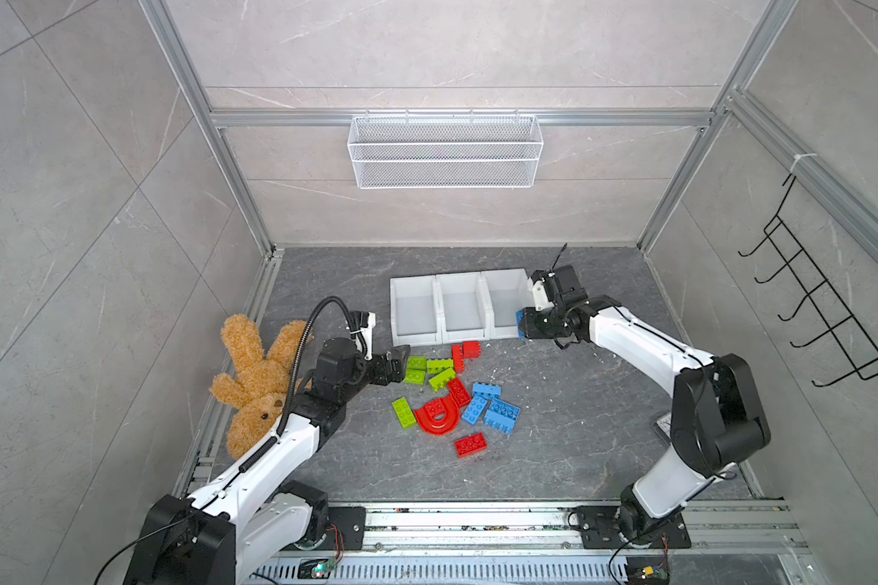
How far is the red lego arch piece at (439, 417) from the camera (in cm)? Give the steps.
Physical span ~ 9.0 cm
Edges: (424, 432), (454, 402)
Apparent span = sqrt((454 - 424)**2 + (432 - 402)**2) = 42 px
Focal length ~ 400 px
Depth = focal length * physical span / apparent span = 400 * 9.0 / 42 = 85.7 cm
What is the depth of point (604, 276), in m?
1.168
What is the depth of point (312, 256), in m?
1.208
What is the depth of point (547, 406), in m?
0.909
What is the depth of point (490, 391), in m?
0.900
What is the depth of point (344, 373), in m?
0.655
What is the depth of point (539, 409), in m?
0.904
